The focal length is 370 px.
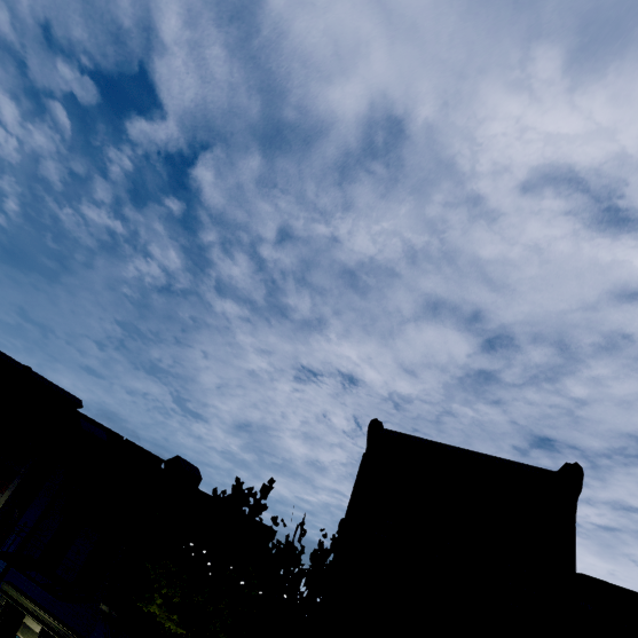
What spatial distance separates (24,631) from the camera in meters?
9.84

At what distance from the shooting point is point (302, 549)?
7.47 metres

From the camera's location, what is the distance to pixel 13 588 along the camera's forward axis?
10.5 metres

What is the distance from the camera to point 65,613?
32.7 feet

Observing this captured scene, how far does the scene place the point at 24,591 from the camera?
1061 centimetres

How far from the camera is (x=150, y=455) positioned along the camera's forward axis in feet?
62.9

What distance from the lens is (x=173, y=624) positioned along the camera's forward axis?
5.85m

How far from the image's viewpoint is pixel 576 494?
29.0 ft

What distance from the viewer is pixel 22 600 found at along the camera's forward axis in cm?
1027

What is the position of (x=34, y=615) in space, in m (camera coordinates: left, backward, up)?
(8.31, -9.96, -8.63)
